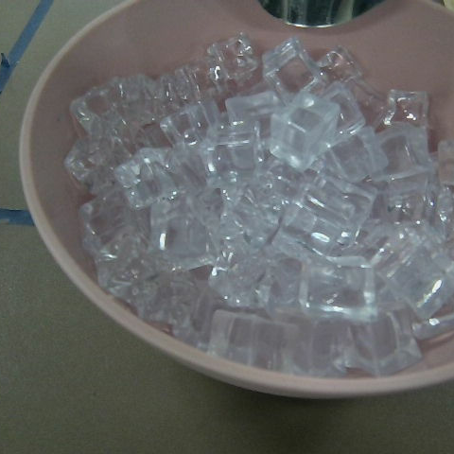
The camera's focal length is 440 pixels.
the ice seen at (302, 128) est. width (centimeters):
2.8
